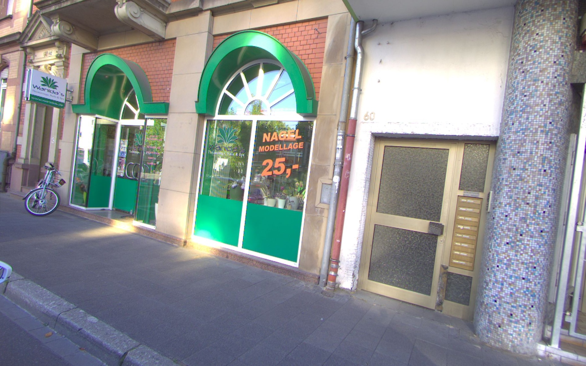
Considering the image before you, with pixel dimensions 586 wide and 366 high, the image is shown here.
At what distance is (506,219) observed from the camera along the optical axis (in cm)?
317

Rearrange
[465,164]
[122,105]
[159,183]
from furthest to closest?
[122,105] → [159,183] → [465,164]

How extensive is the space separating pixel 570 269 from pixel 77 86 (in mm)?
9958

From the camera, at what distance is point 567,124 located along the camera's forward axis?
3.03 m

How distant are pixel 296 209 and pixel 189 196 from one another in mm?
2035

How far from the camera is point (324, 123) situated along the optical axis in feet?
14.6

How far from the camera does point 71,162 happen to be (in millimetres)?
7627

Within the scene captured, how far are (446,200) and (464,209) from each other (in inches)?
9.9

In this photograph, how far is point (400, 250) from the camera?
13.8 ft

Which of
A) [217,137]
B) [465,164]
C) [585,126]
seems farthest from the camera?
[217,137]

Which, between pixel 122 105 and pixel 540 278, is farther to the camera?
pixel 122 105

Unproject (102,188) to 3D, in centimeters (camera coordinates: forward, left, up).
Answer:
(759, 484, 8)

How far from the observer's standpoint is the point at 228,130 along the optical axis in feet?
17.7

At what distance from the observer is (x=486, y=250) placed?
12.2 feet

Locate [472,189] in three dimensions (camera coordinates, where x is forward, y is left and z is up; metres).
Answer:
(3.83, -2.27, 0.02)

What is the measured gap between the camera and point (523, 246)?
3.04 meters

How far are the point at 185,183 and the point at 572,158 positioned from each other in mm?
5595

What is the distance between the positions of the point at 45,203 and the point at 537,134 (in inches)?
355

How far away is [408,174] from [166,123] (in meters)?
4.68

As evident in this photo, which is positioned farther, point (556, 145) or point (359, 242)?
point (359, 242)

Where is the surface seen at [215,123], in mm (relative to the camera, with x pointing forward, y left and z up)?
(5839, 1534, 1266)

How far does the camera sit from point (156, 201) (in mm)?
6708

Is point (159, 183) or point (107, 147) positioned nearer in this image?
point (159, 183)
